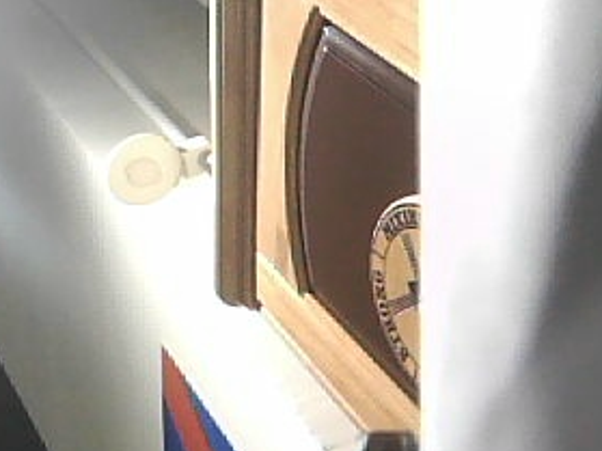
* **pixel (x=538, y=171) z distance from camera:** 7.6 centimetres.
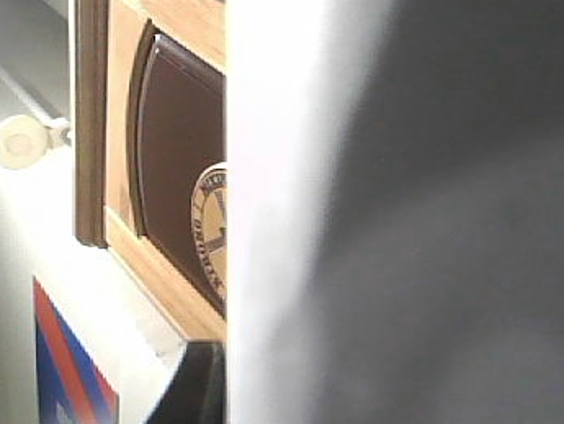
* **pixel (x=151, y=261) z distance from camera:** 87.4 centimetres.
